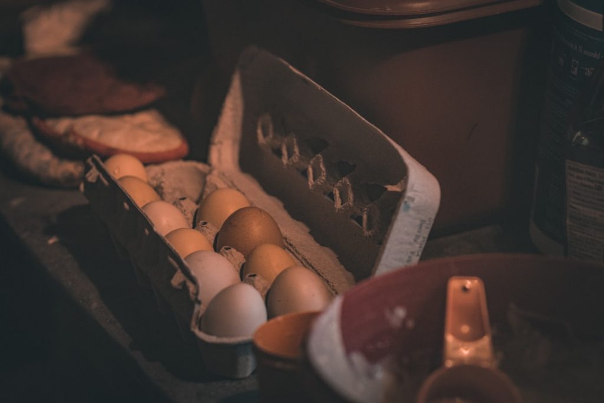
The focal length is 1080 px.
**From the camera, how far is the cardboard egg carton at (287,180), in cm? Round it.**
About 85 centimeters.

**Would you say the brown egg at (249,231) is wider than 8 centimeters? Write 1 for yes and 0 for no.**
0

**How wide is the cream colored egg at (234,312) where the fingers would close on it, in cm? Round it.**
About 4 centimeters.

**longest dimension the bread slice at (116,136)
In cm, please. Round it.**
About 13 centimeters.

